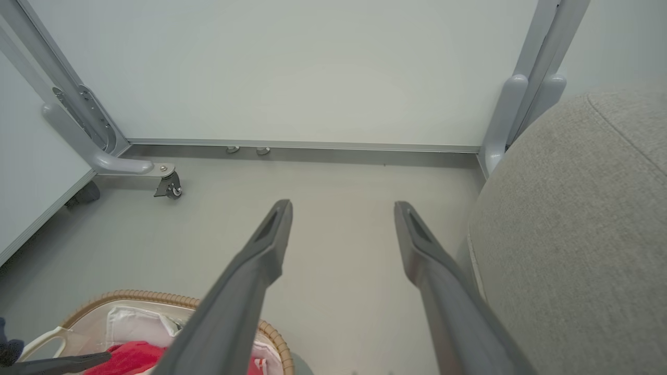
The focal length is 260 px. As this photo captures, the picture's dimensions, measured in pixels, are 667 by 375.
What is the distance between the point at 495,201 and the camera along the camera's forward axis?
0.952 feet

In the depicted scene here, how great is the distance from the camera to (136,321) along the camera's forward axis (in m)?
0.316

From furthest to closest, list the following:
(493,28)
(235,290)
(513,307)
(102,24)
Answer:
1. (102,24)
2. (493,28)
3. (513,307)
4. (235,290)

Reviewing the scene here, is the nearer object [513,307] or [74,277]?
[513,307]

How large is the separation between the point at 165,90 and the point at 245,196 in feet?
0.993

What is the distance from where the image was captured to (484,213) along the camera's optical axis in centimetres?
31.7

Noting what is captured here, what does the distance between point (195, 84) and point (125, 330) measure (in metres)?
0.479

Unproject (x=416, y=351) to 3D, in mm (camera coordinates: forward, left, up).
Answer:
(364, -121, -239)

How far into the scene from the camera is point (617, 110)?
0.192 m

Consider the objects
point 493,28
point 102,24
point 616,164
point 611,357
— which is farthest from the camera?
point 102,24

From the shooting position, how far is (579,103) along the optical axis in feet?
0.734

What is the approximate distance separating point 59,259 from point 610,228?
2.887 feet

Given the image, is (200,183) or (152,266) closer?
(152,266)

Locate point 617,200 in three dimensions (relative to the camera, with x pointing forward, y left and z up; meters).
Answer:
(0.160, -0.187, -0.009)

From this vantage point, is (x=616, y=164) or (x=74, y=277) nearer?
(x=616, y=164)

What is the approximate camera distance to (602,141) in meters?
0.186

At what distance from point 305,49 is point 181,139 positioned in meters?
0.433

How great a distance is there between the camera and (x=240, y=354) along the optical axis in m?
0.061

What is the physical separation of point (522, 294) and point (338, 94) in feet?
1.466

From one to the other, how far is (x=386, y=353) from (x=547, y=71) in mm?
543

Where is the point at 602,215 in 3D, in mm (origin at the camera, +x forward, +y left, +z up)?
(164, -181, -20)

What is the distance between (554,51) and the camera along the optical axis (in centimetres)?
41.7

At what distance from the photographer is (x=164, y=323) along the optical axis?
31.8 centimetres
